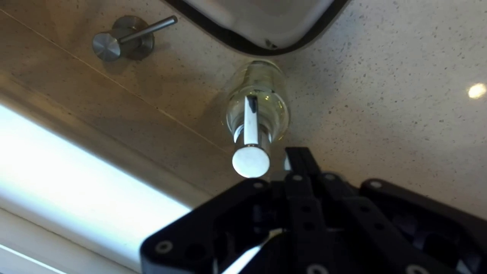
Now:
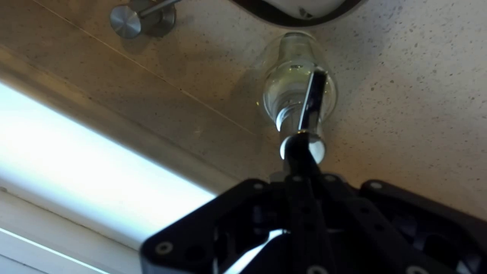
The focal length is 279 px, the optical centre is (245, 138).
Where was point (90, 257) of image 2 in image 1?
[60, 263]
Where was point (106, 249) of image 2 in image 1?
[76, 256]
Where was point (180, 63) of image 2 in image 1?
[157, 84]
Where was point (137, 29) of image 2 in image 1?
[117, 53]
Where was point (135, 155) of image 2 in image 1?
[108, 165]
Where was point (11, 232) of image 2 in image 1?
out of view
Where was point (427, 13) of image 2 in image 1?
[372, 49]
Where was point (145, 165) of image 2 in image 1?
[116, 174]
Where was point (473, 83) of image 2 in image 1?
[415, 110]
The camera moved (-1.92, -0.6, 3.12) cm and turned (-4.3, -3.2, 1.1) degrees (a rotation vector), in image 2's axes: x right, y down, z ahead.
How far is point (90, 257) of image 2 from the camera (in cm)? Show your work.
In image 1: (60, 263)
Lens distortion: small
With the camera's turn undone = (60, 263) rotated by (4.3, 3.2, -1.1) degrees = (89, 238)
Parallax in y = 238 - 257 = -19 px
Pixels from centre = 238 - 138 = 100 px
Depth = (focal length · move down - pixels from centre · move ahead) / parallax = (279 · (-0.6) - 100 · 3.12) / (-19) = (-167.4 - 312) / (-19) = -479.4 / (-19) = 25.2 cm
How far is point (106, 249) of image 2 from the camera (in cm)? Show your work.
In image 1: (76, 256)
Lens distortion: small
With the camera's turn undone = (76, 256) rotated by (4.3, 3.2, -1.1) degrees = (103, 232)
Parallax in y = 232 - 249 = -17 px
Pixels from centre = 232 - 138 = 94 px
Depth = (focal length · move down - pixels from centre · move ahead) / parallax = (279 · (-0.6) - 94 · 3.12) / (-17) = (-167.4 - 293.28) / (-17) = -460.68 / (-17) = 27.1 cm
